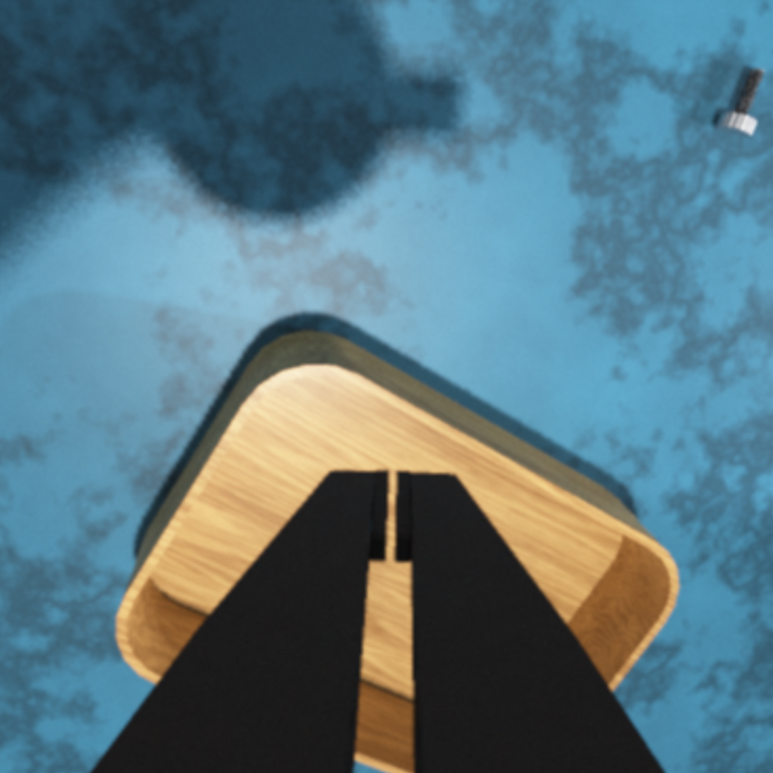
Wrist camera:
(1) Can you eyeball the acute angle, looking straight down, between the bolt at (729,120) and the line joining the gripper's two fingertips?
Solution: 74 deg
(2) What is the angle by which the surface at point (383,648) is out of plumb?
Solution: 90 deg
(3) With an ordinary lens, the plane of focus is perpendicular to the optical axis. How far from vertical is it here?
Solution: 69 deg
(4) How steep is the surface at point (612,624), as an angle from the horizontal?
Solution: 90 deg
